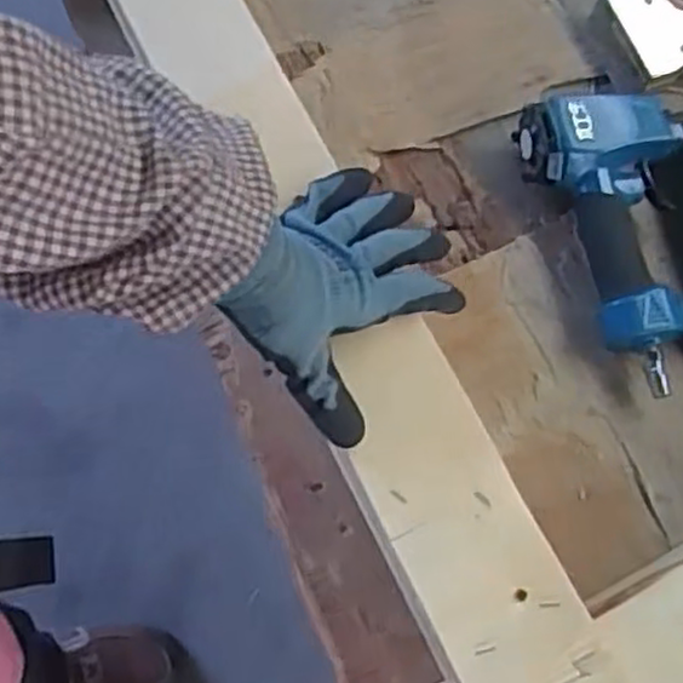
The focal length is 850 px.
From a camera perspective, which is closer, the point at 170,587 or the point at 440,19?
the point at 440,19

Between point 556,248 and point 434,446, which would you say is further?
point 556,248

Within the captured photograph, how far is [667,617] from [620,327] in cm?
16.6

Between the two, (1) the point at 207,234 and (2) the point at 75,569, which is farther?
(2) the point at 75,569

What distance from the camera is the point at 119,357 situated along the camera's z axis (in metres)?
1.16

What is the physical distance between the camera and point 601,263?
554mm

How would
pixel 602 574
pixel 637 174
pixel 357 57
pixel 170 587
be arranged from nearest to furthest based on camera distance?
pixel 602 574
pixel 637 174
pixel 357 57
pixel 170 587

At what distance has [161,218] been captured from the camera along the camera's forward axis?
32.2 cm

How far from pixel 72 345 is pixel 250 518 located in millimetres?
333

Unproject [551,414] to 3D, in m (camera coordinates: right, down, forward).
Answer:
(0.130, 0.045, 0.522)

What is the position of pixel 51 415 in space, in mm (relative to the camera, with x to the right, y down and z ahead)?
(-382, 98, 1158)

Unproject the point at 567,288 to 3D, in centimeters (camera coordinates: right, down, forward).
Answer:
(14.9, -3.5, 55.4)

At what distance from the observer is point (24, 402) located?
1.16 meters

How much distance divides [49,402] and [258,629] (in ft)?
1.33

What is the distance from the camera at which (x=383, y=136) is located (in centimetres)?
58.3

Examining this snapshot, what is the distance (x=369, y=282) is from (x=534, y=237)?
17.0 cm

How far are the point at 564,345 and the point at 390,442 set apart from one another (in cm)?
15.6

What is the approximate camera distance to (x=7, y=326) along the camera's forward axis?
1157 millimetres

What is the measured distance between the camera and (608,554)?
19.24 inches

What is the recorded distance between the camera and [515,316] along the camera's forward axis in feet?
1.77

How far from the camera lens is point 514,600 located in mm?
419

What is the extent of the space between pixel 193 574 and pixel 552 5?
799 millimetres

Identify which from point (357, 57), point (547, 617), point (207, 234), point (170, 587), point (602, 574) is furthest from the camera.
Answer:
point (170, 587)
